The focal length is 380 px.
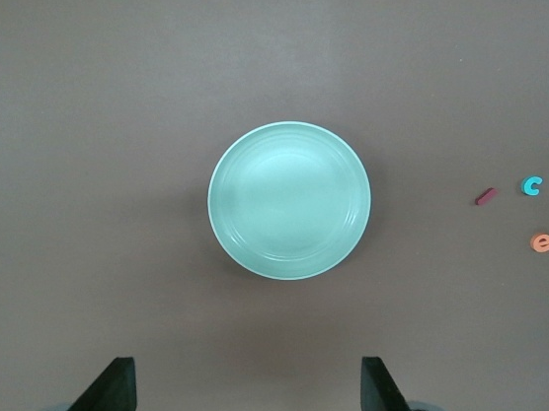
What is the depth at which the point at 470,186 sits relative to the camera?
49.3cm

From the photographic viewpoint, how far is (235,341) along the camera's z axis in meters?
0.533

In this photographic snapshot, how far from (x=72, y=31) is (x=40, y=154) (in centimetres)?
15.0

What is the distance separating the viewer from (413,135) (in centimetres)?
47.7

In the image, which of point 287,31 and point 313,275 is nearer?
point 287,31

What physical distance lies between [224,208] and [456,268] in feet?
1.065

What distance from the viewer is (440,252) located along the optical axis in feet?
1.681

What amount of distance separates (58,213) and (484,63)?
556 mm

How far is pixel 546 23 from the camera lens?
45.2cm

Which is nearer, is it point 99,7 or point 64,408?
point 99,7

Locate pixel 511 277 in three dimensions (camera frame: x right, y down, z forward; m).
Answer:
(0.330, 0.100, 0.524)

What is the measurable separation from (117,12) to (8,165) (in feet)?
0.751

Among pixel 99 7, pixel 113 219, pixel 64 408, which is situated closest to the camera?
pixel 99 7

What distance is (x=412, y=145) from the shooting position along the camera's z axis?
47.9cm

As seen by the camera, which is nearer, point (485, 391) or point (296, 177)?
point (296, 177)

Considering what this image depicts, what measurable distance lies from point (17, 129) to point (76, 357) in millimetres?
317

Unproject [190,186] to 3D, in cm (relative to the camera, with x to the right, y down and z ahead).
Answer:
(-10.6, -2.3, 48.3)

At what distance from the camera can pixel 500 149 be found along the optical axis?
48.4cm

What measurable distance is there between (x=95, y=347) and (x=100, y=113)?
0.321 meters

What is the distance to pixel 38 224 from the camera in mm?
487

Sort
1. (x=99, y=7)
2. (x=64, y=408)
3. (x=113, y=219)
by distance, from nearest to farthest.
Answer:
1. (x=99, y=7)
2. (x=113, y=219)
3. (x=64, y=408)

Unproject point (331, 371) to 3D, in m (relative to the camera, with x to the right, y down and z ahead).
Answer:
(0.083, 0.243, 0.549)

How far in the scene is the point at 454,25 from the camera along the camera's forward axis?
17.72 inches
